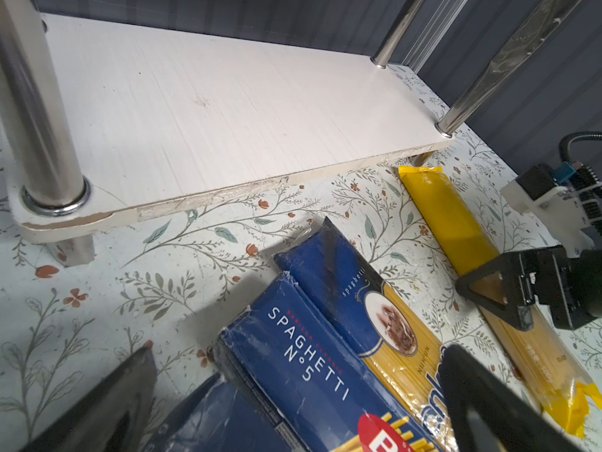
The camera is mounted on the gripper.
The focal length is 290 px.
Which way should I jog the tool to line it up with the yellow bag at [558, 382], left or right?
Right.

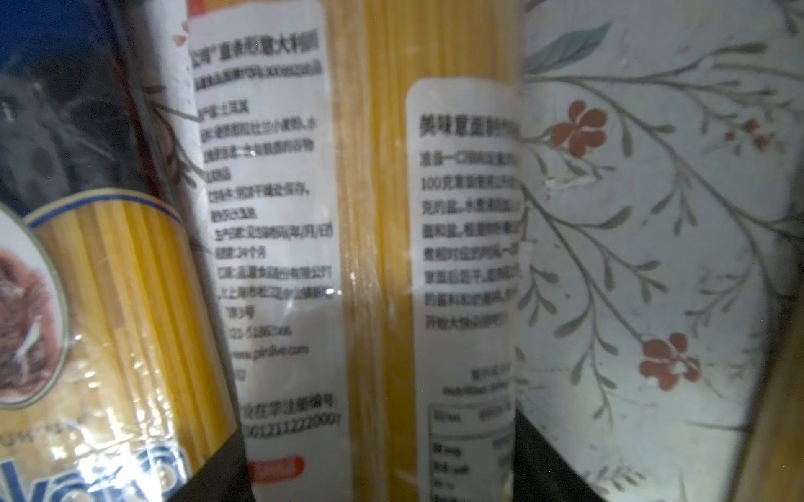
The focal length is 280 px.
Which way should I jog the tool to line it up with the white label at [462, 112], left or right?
Right.

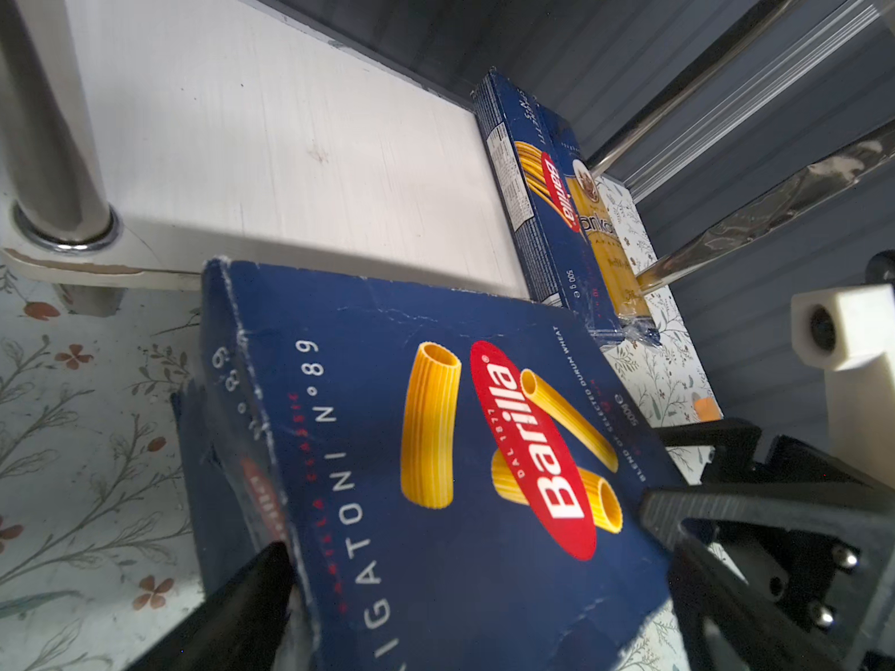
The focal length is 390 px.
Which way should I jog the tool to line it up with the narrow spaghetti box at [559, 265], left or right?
Right.

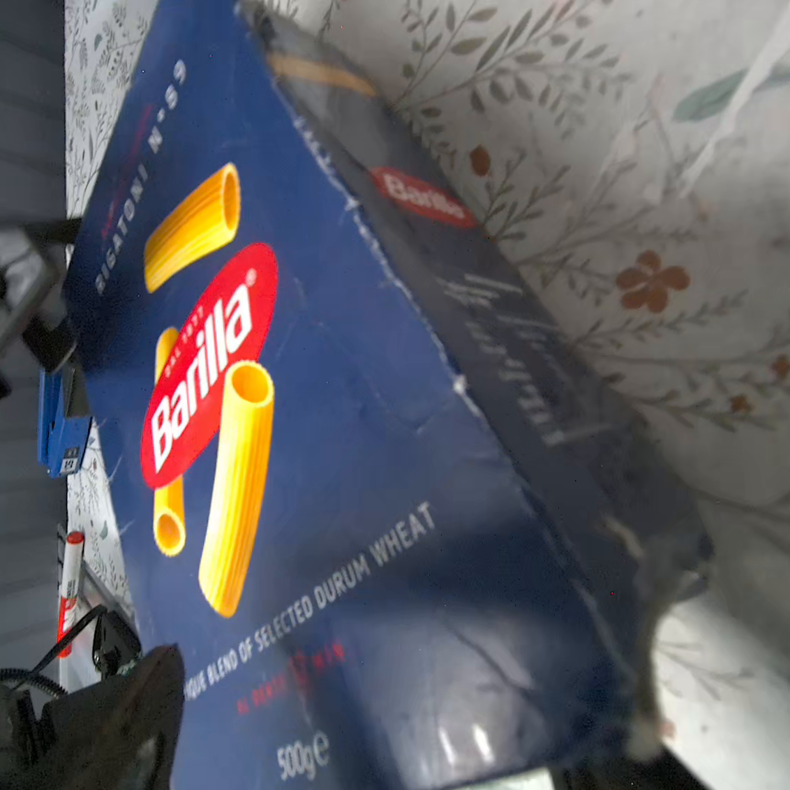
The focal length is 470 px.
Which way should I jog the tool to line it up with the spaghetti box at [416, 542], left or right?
Right.

